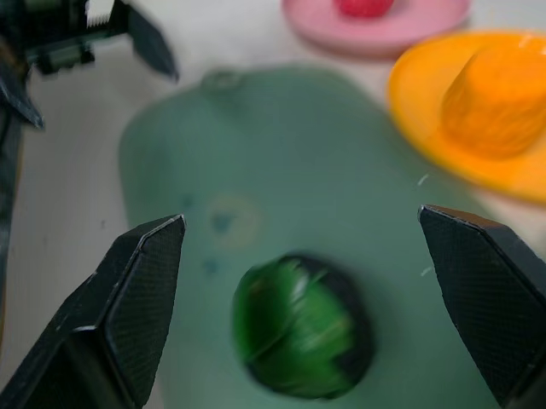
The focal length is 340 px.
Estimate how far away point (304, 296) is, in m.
0.123
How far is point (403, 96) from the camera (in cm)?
27.7
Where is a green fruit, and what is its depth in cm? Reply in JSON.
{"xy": [303, 327], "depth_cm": 11.7}
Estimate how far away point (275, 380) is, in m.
0.120
